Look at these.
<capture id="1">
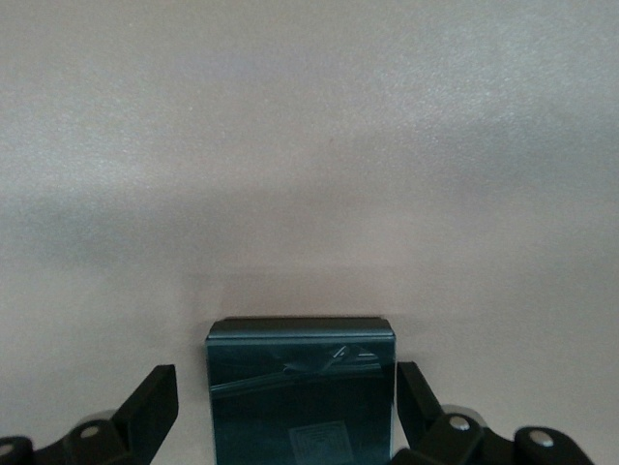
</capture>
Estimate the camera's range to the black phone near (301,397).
137 millimeters

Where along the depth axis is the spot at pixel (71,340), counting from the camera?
152 millimeters

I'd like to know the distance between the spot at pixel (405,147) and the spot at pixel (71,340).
154 millimeters

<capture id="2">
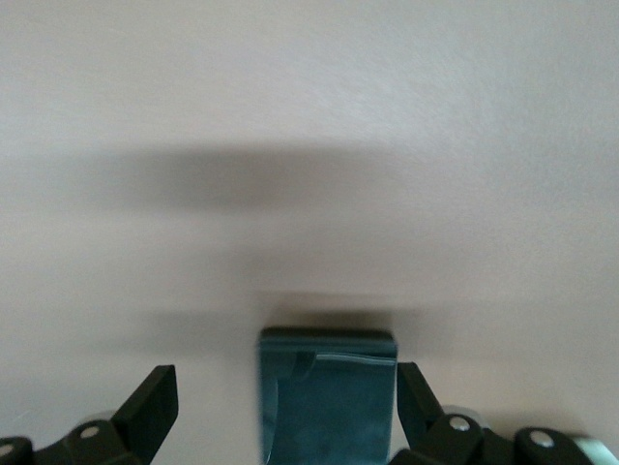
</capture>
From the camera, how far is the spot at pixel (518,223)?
183 millimeters

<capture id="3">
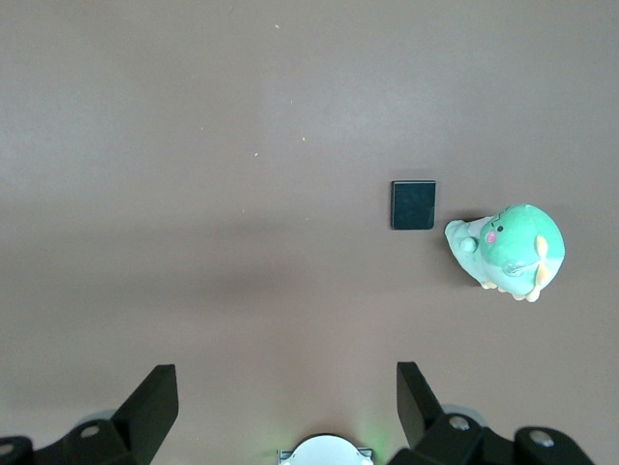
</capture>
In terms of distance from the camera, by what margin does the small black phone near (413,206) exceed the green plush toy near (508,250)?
148 millimeters

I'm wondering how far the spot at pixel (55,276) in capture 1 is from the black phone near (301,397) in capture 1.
107 millimeters

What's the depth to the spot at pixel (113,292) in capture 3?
668 millimeters

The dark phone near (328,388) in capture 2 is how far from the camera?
187 millimeters

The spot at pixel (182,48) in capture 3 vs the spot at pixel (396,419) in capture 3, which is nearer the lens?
The spot at pixel (182,48) in capture 3

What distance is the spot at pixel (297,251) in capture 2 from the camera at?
191 millimeters

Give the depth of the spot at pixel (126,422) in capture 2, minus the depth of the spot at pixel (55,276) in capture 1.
-34 millimeters

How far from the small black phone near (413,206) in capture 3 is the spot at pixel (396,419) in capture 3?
415 millimeters

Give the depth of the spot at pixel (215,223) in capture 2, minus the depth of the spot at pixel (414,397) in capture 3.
67 millimeters

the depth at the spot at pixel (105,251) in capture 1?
146 millimeters

